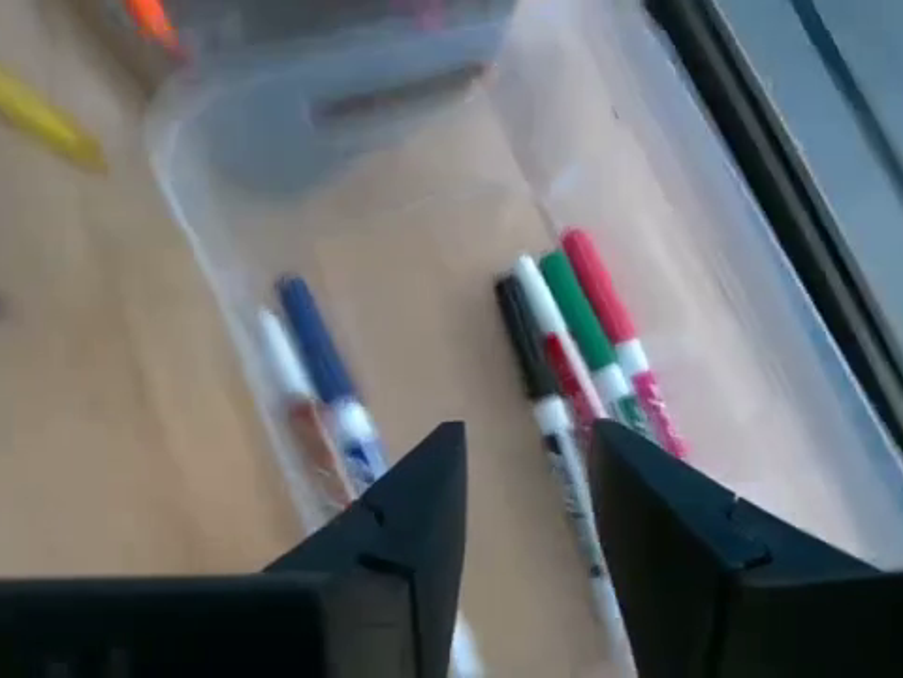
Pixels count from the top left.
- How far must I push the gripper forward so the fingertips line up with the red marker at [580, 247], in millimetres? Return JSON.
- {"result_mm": 123}
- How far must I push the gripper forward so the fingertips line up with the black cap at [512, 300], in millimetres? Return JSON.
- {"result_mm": 107}
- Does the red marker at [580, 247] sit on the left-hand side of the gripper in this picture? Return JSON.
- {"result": false}
